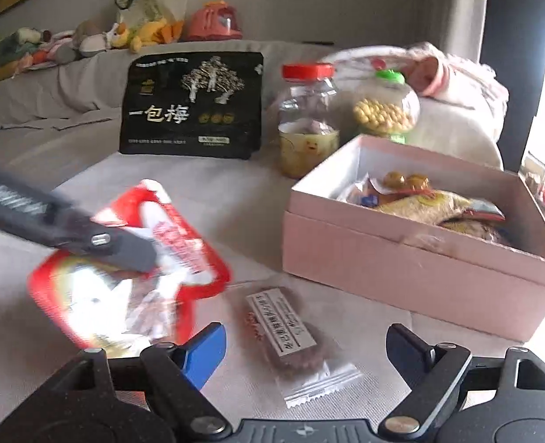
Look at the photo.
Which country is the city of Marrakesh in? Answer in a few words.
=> Morocco
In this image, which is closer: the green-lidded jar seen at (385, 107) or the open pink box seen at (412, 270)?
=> the open pink box
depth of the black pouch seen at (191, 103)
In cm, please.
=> about 47.5 centimetres
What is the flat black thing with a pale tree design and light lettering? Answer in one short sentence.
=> It looks like a black packet or pouch.
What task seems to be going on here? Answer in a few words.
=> Picking up packaged snacks
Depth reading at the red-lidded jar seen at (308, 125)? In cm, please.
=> about 40.4 centimetres
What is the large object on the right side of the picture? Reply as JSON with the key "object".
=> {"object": "open pink box"}
